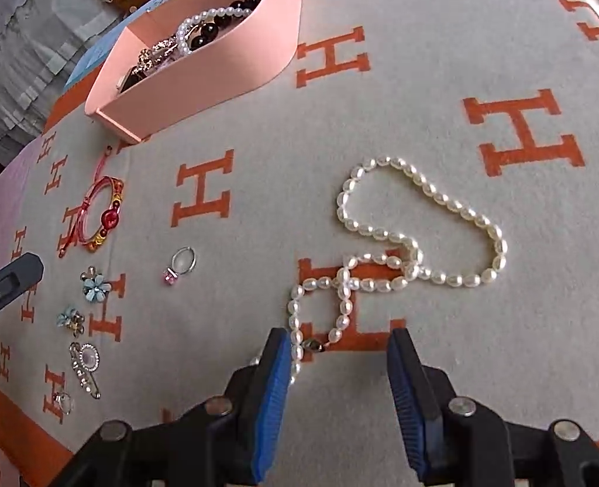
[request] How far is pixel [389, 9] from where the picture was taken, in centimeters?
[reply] Around 18.9 centimeters.
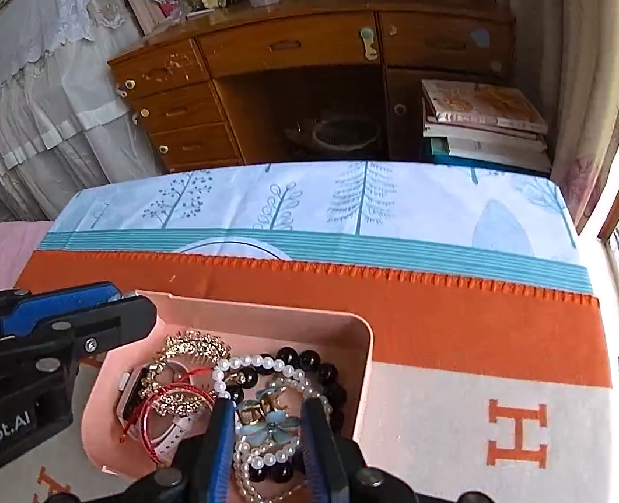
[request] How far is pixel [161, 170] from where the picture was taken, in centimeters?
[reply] Around 140.4 centimeters.
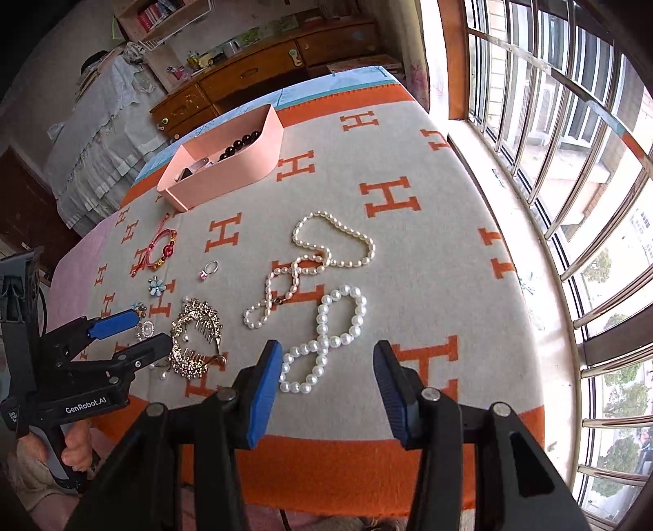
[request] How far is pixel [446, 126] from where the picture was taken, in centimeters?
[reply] Around 64.4 centimeters.
